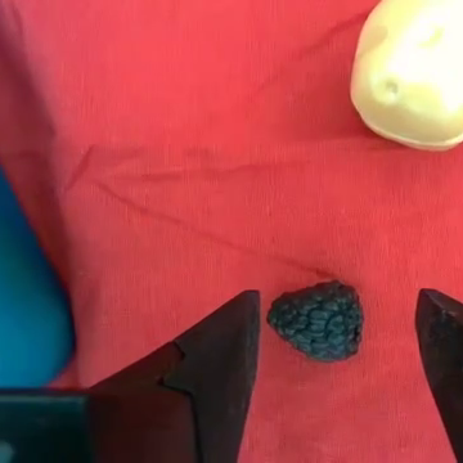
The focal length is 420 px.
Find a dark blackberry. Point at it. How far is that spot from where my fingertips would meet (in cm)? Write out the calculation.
Where the fingertips would meet: at (328, 309), depth ≈ 11.0 cm
Dark blackberry: at (318, 319), depth ≈ 11.7 cm
Ahead = object depth - fingertip depth = 11.7 - 11.0 = 0.7 cm
Right of the fingertips ≈ -0.2 cm
Down from the fingertips ≈ 0.4 cm
Straight-line distance = √(ahead² + right² + down²) = √(0.7² + (-0.2)² + 0.4²) = 0.8 cm
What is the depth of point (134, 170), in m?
0.135
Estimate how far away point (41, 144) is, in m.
0.137
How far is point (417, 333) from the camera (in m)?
0.094
